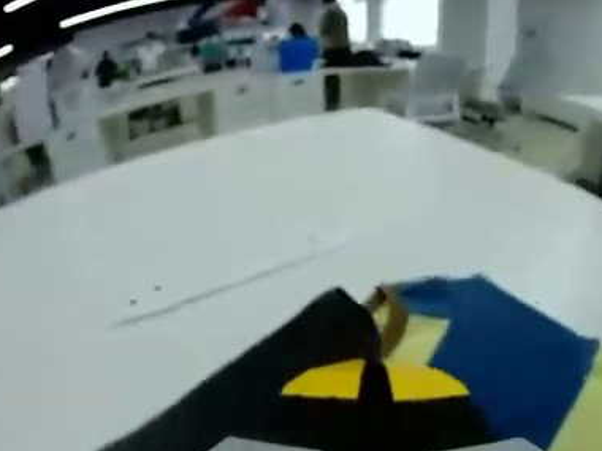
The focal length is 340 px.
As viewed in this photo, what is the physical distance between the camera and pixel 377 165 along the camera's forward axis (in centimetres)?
60.8

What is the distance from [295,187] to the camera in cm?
55.6

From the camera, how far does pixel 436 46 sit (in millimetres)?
4003

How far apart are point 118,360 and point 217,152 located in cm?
56.3

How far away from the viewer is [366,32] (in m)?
5.238

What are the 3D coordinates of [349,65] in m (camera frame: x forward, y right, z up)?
(2.435, 0.338, 1.263)

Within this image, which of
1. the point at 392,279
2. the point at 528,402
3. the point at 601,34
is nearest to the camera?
the point at 528,402

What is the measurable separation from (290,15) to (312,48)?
4.001m

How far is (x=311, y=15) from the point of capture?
214.26 inches

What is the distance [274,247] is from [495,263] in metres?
0.263

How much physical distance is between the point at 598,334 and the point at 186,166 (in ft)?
2.469

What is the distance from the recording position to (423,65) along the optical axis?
208.9cm

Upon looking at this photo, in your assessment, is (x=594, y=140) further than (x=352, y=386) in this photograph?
Yes

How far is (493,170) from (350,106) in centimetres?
316.7

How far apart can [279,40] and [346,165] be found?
221.6 centimetres

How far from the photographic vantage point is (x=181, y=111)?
4.371 m

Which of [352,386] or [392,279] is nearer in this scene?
[352,386]

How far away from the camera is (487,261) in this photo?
340mm

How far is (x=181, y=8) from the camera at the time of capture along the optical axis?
4883 mm

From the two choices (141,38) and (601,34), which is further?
(141,38)

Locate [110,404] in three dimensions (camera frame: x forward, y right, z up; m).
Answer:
(0.233, -0.179, -0.154)

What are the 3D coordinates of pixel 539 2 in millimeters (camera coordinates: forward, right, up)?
(2988, 3076, 3145)

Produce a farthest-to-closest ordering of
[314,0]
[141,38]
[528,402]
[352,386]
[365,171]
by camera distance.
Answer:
1. [314,0]
2. [141,38]
3. [365,171]
4. [528,402]
5. [352,386]
